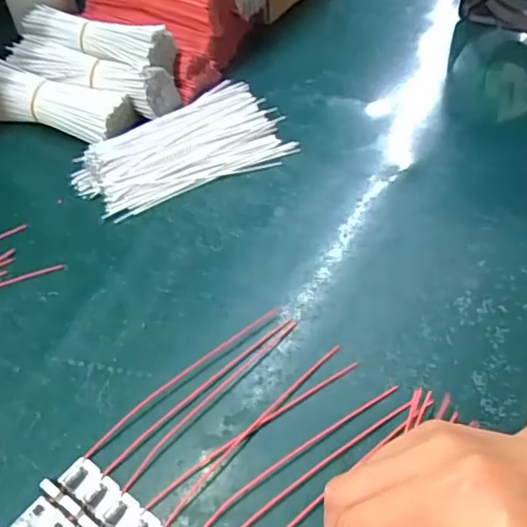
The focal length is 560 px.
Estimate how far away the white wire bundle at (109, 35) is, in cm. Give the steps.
Edges: (21, 23), (177, 51)
Physical span ≈ 13.3 cm
Apparent span = √((177 - 21)² + (51 - 23)²) = 158 px
Depth = focal length × physical span / apparent span = 560 × 13.3 / 158 = 47.1 cm
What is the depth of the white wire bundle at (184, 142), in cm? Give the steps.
Edges: (85, 197), (270, 109)
Physical span ≈ 16.0 cm
Apparent span = √((270 - 85)² + (197 - 109)²) = 205 px
Depth = focal length × physical span / apparent span = 560 × 16.0 / 205 = 43.7 cm
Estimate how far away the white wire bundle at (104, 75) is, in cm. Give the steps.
Edges: (19, 40), (181, 106)
Physical span ≈ 14.7 cm
Apparent span = √((181 - 19)² + (106 - 40)²) = 175 px
Depth = focal length × physical span / apparent span = 560 × 14.7 / 175 = 47.0 cm
